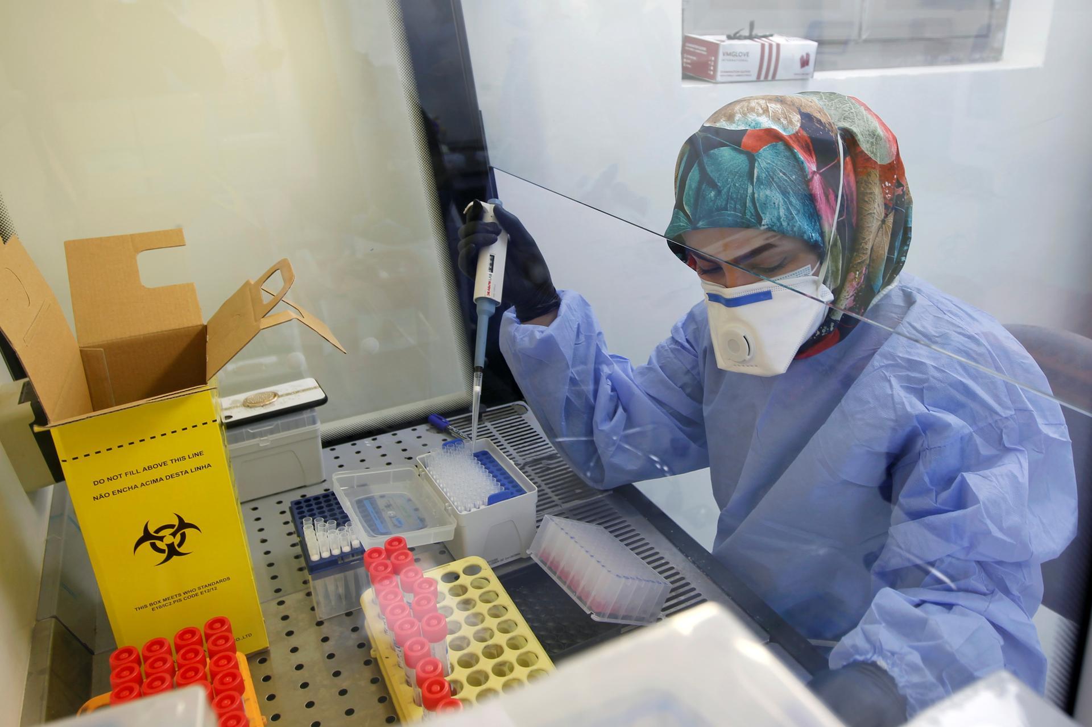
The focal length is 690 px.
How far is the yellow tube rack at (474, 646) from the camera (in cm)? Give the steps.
Opposite edges: (379, 669), (526, 621)
Actual span ~ 16.0 cm
Span in the image = sqrt((526 - 379)**2 + (669 - 621)**2) = 155 px
Depth = focal length * actual span / span in the image = 690 * 16.0 / 155 = 71.2 cm
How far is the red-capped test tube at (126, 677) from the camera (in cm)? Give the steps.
Opposite edges: (110, 678), (141, 671)
Actual span ~ 3.1 cm
Span in the image = sqrt((141 - 110)**2 + (678 - 671)**2) = 32 px
Depth = focal length * actual span / span in the image = 690 * 3.1 / 32 = 66.8 cm
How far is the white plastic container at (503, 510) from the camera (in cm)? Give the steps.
Opposite edges: (478, 440), (521, 558)
Actual span ~ 16.4 cm
Span in the image = sqrt((521 - 478)**2 + (558 - 440)**2) = 126 px
Depth = focal length * actual span / span in the image = 690 * 16.4 / 126 = 89.8 cm
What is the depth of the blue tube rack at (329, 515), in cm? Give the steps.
Opposite edges: (314, 494), (338, 566)
Actual span ~ 10.7 cm
Span in the image = sqrt((338 - 314)**2 + (566 - 494)**2) = 76 px
Depth = focal length * actual span / span in the image = 690 * 10.7 / 76 = 97.1 cm
